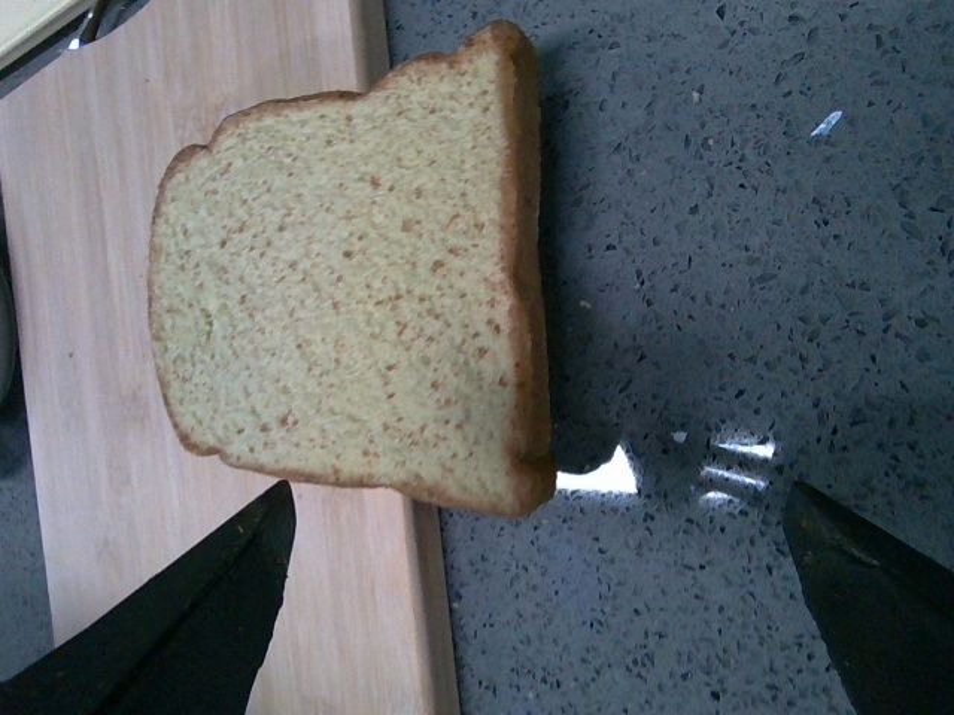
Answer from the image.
Operator: In which direction and by how much should the end effector translate sideways to align with the bread?
A: 0.045 meters to the left
B: 0.045 meters to the right
Robot: A
Operator: For the gripper to line up with the bread, what vertical move in the tool frame is needed? I need it in metres.
Robot: 0.001 meters up
